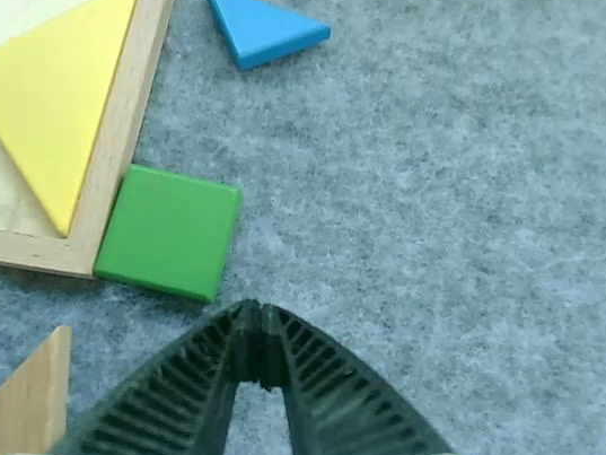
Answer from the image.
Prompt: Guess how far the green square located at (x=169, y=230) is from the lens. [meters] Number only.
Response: 0.150

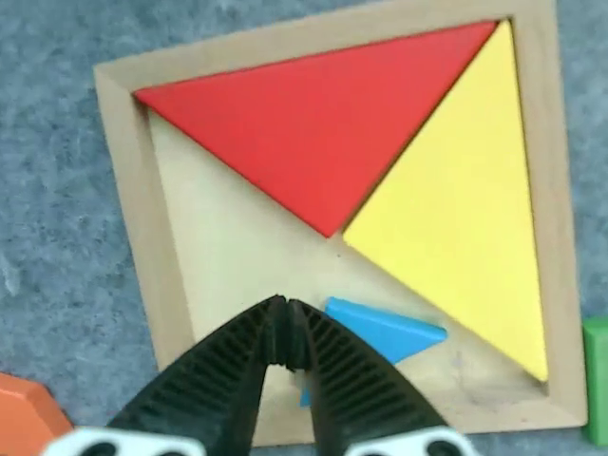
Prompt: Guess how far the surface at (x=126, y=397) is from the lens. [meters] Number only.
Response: 0.147

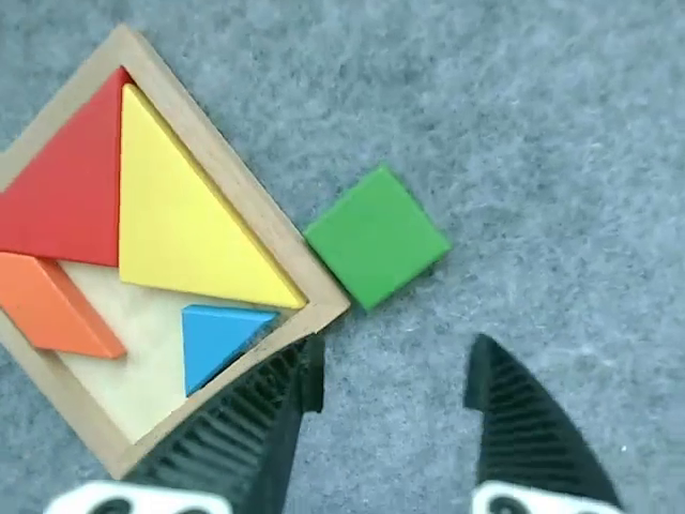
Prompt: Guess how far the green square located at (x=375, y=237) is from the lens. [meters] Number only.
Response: 0.158

